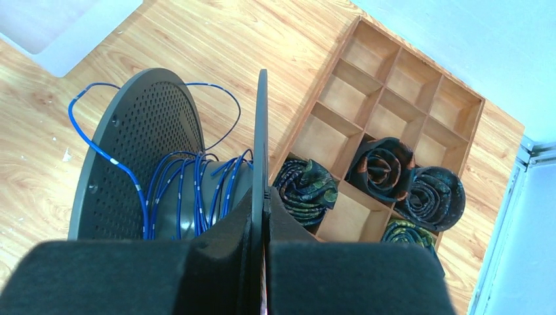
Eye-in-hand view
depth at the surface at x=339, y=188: 16 in
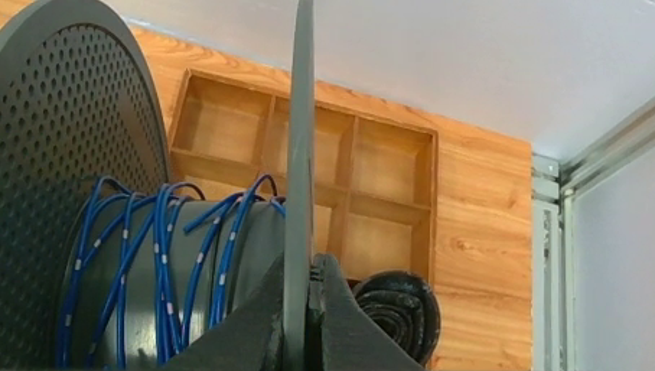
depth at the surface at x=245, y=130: 25 in
